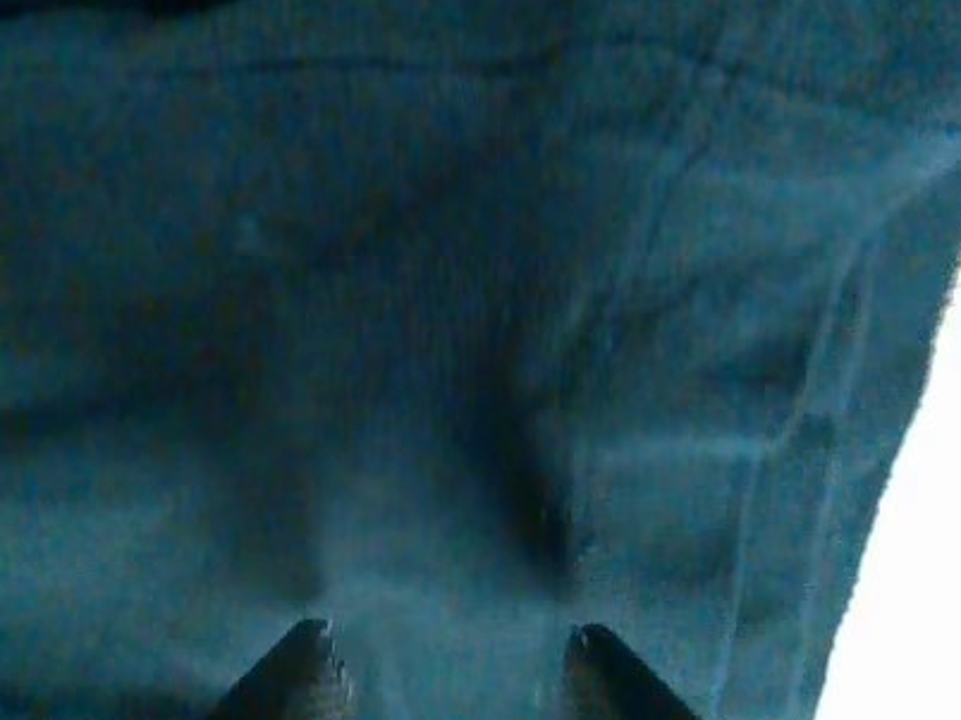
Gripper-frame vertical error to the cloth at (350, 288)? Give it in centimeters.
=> up: 4 cm
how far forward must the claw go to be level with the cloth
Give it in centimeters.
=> 2 cm
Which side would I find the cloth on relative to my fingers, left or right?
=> left
